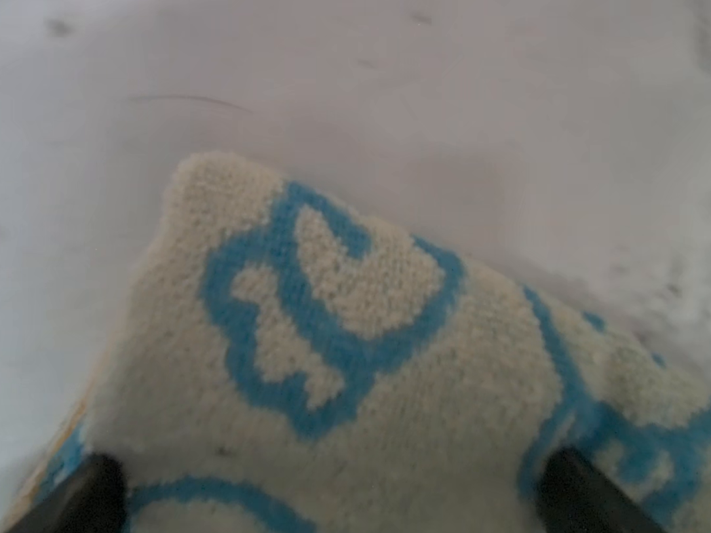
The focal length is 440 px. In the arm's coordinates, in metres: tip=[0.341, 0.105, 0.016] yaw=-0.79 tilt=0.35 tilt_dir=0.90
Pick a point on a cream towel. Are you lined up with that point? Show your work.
Cream towel: at (354, 372)
Going straight down, the gripper lands at: (336, 449)
Gap right in the image ~ 0.004 m
Gap up in the image ~ 0.021 m
Image right, in the arm's axes = (cos(yaw), sin(yaw)) = (cos(-0.79), sin(-0.79)) = (0.704, -0.710)
Image up, in the arm's axes = (-sin(yaw), cos(yaw)) = (0.710, 0.704)
Move = gap right * image right + gap up * image up = 0.004 * (0.704, -0.710) + 0.021 * (0.710, 0.704) = (0.018, 0.012) m
Target = tip + move = (0.341, 0.105) + (0.018, 0.012) = (0.359, 0.117) m
Distance to move = sqrt(0.018**2 + 0.012**2) = 0.022 m
Lined up (within 0.02 m)? 0.022 >= 0.02, so no
